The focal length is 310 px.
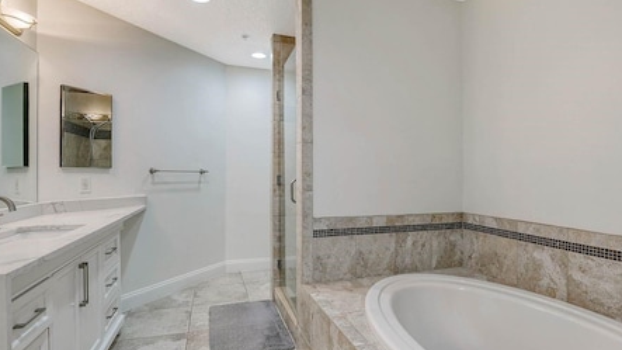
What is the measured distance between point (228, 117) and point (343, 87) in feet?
6.08

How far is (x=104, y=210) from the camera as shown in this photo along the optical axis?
243 centimetres

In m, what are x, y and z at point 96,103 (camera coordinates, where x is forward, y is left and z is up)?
(2.46, 1.64, 0.55)

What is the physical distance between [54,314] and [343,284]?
132cm

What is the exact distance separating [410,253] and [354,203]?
1.68 feet

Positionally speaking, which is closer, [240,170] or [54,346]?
[54,346]

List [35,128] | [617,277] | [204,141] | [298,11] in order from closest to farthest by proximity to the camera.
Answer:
[617,277] → [298,11] → [35,128] → [204,141]

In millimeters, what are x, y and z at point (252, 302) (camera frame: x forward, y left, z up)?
(2711, 496, -1084)

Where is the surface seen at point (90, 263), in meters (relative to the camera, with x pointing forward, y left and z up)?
(1.69, 1.14, -0.46)

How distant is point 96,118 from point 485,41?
2.83 meters

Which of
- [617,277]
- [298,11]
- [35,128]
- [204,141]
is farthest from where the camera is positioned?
[204,141]

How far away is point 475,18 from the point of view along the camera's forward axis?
2.00 metres

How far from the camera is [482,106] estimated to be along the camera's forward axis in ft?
6.43

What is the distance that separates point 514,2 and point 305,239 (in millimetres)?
1804

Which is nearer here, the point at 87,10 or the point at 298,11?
the point at 298,11

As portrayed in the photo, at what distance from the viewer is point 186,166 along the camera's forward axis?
3.01 metres

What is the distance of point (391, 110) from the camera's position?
6.40ft

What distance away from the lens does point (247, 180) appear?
11.5ft

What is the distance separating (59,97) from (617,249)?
3.38m

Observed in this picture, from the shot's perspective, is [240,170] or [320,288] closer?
[320,288]

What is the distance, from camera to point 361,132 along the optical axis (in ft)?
6.24

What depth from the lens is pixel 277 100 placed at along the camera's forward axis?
8.90 ft

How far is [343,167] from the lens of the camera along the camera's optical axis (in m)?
1.88
